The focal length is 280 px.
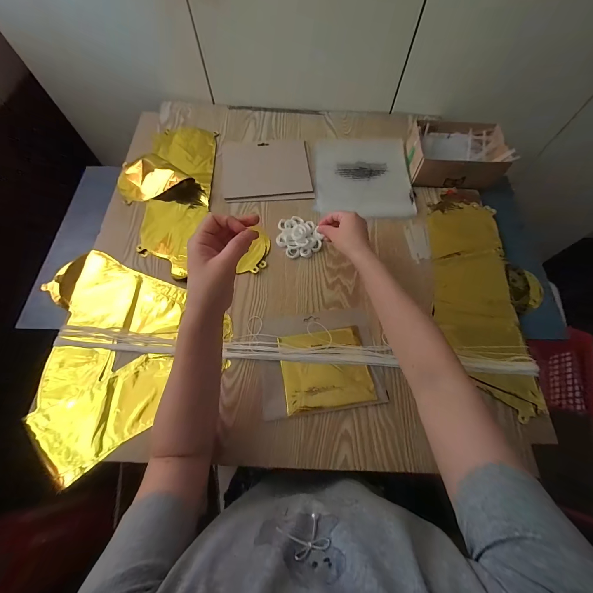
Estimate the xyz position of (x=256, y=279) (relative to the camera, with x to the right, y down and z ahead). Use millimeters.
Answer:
(-75, -32, 521)

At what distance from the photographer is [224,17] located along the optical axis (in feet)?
1.824

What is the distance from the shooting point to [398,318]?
39.4 cm

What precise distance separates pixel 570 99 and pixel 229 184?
0.855 meters

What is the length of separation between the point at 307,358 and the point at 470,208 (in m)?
0.474

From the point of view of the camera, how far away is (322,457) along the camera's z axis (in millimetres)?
408

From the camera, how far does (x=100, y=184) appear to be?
64.2 cm

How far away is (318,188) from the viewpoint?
61.0 centimetres

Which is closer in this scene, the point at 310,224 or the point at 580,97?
the point at 310,224

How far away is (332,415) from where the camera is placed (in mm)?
430

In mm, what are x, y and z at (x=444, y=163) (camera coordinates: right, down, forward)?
(305, -273, 569)

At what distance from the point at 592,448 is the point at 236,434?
2.898 feet

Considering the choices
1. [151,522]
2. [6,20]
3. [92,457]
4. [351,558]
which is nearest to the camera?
[351,558]

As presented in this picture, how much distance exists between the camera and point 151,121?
2.219 feet

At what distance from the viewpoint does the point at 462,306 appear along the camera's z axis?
0.509m

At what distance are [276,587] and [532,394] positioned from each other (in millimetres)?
476

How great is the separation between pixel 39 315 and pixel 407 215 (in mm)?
758

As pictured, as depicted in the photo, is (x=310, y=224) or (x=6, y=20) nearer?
(x=310, y=224)

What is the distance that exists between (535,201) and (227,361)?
1.017 metres

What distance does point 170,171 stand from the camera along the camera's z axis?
0.587m

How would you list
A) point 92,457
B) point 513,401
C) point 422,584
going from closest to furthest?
point 422,584, point 92,457, point 513,401

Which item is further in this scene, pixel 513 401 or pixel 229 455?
pixel 513 401

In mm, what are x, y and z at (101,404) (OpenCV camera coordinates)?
(-303, 168, 429)
